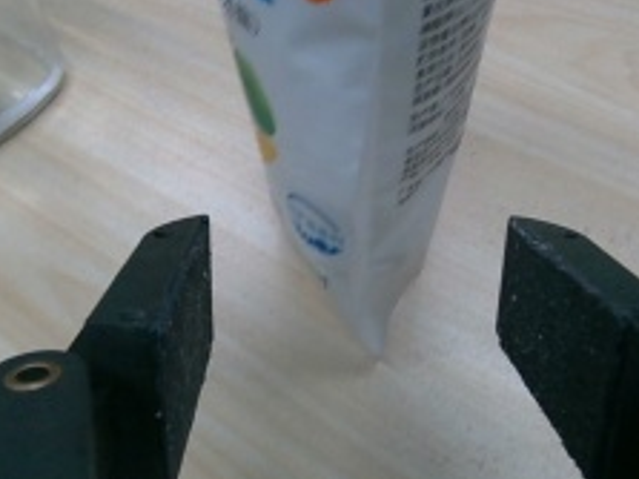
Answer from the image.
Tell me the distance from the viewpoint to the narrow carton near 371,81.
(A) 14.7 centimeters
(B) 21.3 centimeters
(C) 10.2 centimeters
(C)

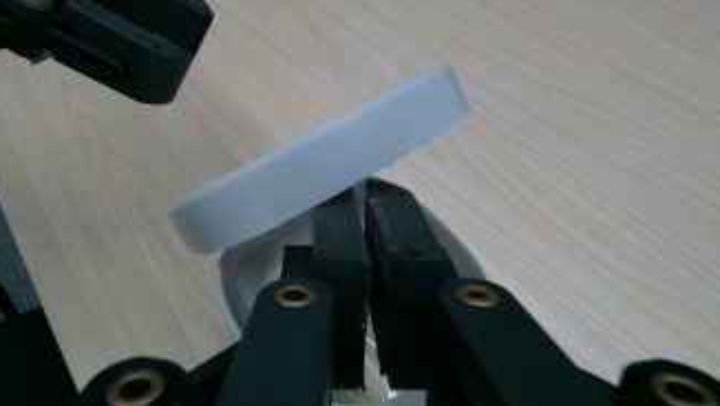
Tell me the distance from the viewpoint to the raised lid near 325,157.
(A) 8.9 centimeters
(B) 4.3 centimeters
(A)

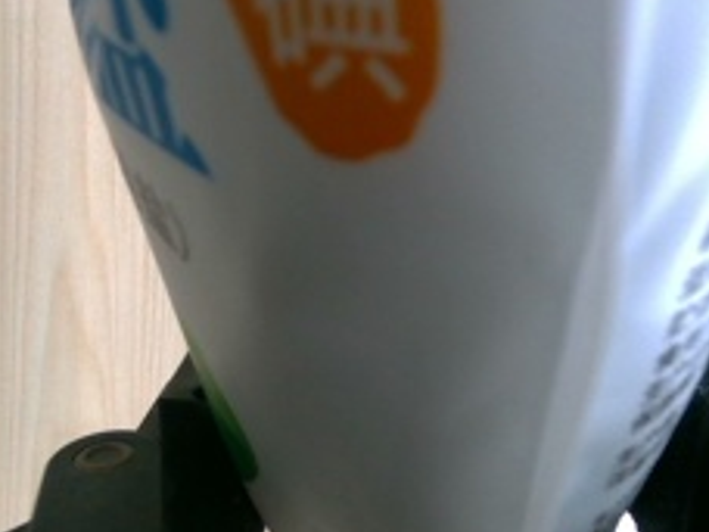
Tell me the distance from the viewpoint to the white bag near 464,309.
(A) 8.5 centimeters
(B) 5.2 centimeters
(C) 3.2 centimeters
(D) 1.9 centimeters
(B)

